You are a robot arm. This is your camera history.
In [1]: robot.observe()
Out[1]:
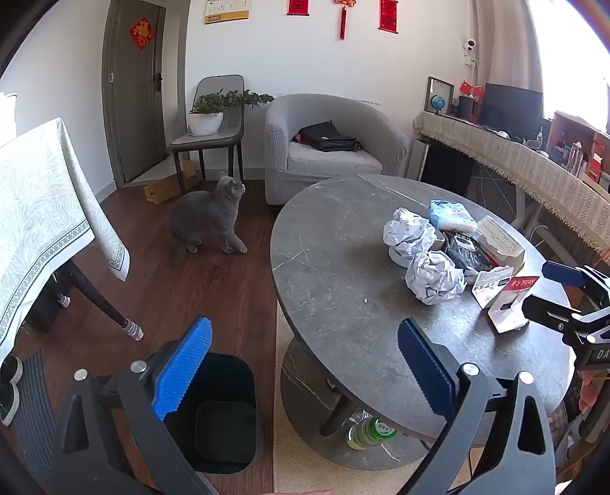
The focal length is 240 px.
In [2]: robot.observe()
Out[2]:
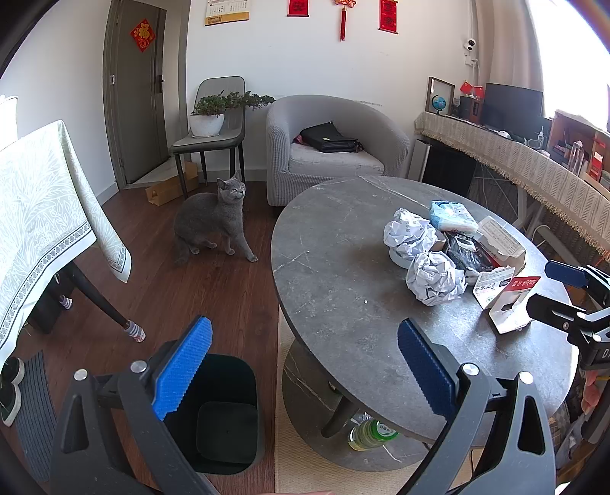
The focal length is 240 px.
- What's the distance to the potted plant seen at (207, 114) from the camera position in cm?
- about 104.2 cm
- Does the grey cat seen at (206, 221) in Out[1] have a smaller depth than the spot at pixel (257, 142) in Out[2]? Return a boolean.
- true
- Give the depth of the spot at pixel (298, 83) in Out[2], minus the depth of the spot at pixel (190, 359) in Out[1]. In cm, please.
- 120.1 cm
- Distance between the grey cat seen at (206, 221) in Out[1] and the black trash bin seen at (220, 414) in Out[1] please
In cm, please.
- about 70.0 cm
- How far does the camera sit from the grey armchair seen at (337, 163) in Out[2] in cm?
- about 104.7 cm
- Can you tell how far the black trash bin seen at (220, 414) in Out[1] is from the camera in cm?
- about 48.4 cm
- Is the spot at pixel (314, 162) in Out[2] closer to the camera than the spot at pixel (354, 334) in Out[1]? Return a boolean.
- false
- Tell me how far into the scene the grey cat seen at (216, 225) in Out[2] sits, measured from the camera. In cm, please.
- about 87.8 cm
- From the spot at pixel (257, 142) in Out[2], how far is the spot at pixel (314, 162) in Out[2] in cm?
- about 71.5 cm
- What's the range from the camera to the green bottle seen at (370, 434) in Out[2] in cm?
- about 27.8 cm
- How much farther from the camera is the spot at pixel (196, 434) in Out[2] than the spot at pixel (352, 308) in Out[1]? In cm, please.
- 24.4 cm
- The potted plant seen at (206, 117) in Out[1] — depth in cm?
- about 108.9 cm
